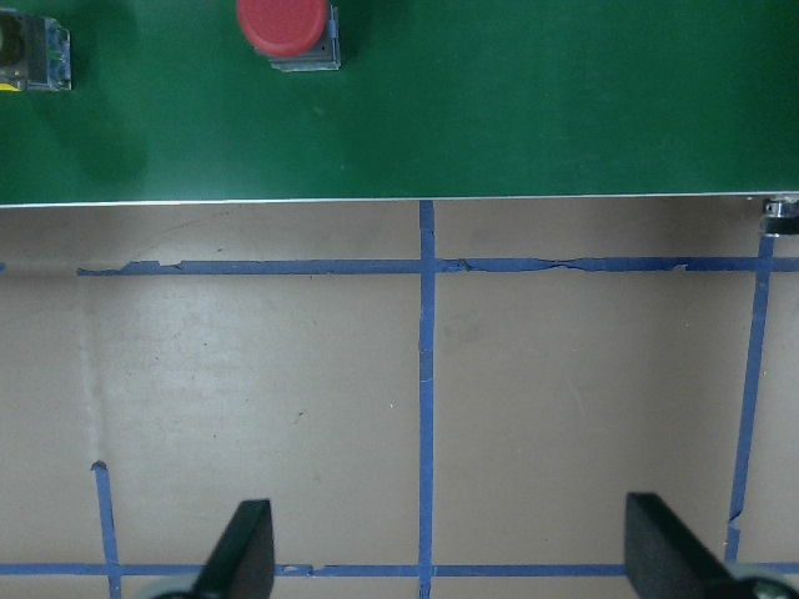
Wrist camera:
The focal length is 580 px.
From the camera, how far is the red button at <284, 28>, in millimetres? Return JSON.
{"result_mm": 263}
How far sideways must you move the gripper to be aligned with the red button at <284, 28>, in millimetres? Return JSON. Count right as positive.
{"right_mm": -67}
